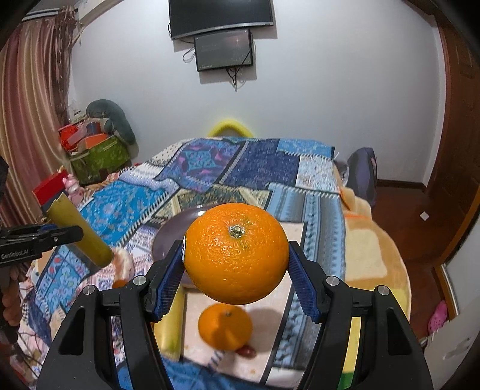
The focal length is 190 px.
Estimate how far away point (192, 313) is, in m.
0.225
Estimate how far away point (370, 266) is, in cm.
24.7
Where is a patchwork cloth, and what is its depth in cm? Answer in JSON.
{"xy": [287, 178], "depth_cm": 49.4}
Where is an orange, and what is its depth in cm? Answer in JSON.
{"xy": [235, 259], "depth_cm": 8.6}
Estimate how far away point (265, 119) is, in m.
1.271
